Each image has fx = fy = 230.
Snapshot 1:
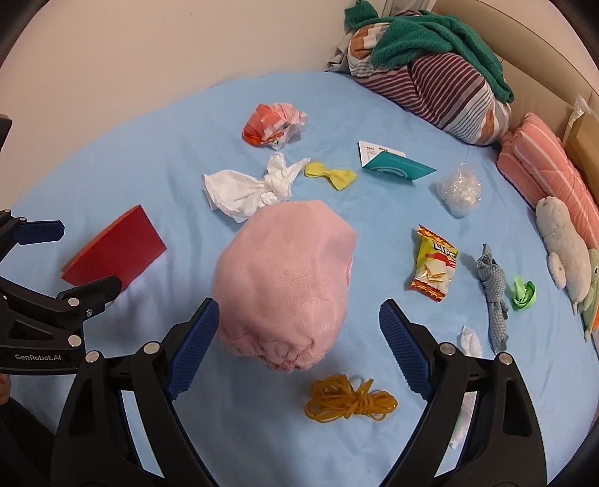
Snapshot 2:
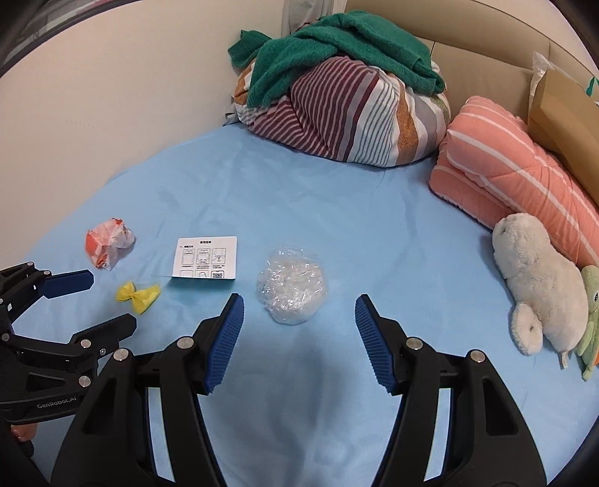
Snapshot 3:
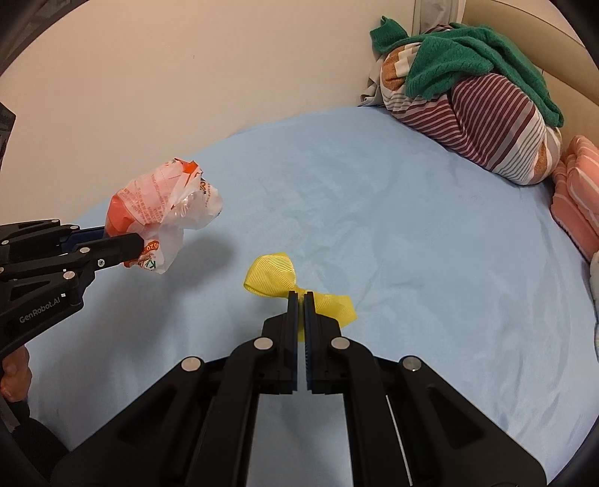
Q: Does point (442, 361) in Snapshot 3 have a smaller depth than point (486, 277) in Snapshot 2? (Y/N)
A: Y
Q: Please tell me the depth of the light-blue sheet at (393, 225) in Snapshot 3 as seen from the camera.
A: 10.9 inches
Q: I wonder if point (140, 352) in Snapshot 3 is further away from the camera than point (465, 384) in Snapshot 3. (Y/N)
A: Y
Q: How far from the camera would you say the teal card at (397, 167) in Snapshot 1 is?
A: 11.5 inches
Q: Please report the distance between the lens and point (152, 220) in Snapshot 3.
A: 4.7 inches
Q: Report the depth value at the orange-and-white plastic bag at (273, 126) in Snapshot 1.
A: 11.2 inches
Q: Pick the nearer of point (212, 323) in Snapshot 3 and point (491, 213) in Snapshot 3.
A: point (212, 323) in Snapshot 3
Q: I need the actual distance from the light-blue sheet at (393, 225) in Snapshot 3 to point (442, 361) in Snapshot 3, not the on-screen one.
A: 6.9 inches
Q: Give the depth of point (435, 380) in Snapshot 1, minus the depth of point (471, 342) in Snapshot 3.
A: -4.3 inches
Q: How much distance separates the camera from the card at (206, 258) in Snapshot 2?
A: 11.3 inches
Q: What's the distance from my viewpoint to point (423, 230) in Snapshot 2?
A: 13.2 inches
